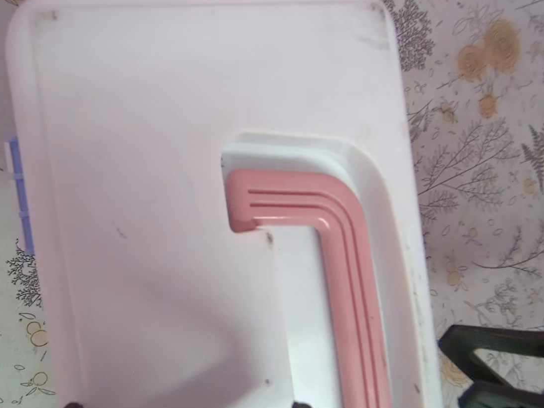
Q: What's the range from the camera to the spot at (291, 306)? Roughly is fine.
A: about 0.12 m
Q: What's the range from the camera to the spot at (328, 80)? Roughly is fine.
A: about 0.13 m
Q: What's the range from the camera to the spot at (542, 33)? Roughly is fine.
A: about 0.40 m
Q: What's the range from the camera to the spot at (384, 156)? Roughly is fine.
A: about 0.14 m
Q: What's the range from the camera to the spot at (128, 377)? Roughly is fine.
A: about 0.09 m
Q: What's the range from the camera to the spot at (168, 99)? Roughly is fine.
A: about 0.10 m
